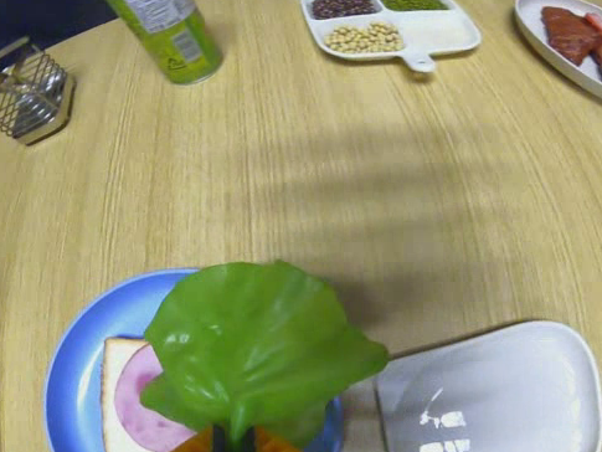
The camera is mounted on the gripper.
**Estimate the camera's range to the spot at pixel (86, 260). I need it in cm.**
30.8

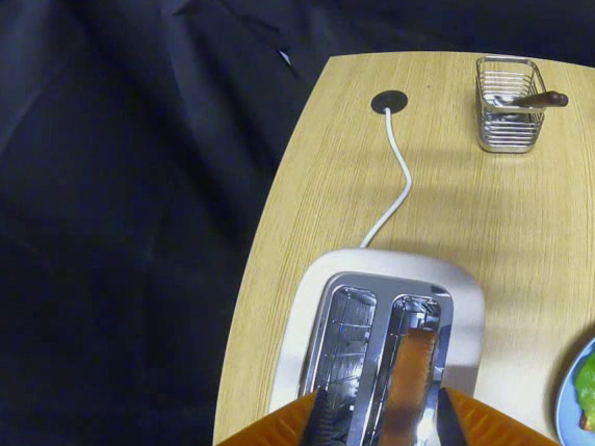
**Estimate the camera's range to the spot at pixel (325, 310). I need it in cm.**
21.9

